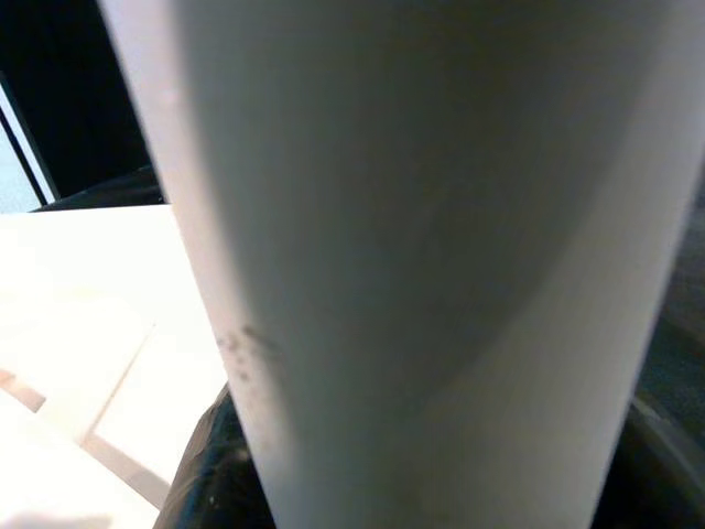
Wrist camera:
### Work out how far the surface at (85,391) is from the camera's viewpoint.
Around 0.23 meters.

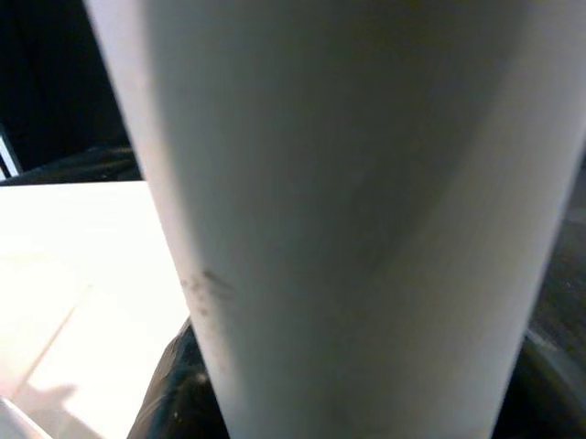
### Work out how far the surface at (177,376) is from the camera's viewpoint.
Around 0.06 meters.

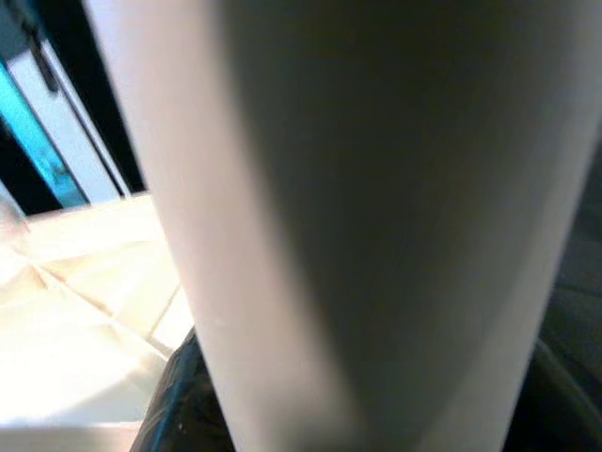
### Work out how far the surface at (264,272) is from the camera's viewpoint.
Around 0.05 meters.

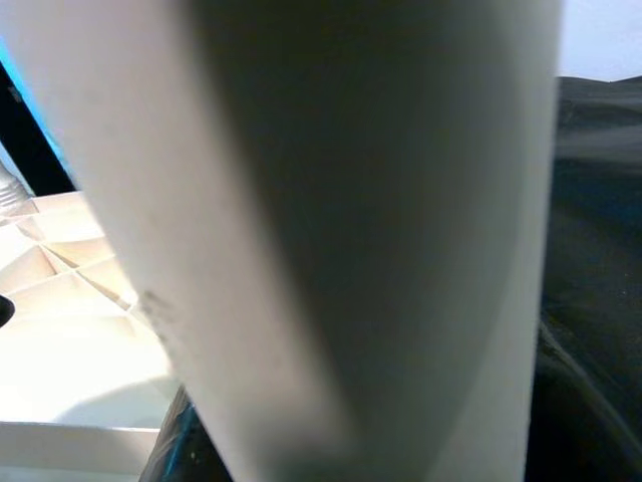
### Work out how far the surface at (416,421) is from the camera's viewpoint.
Around 0.07 meters.

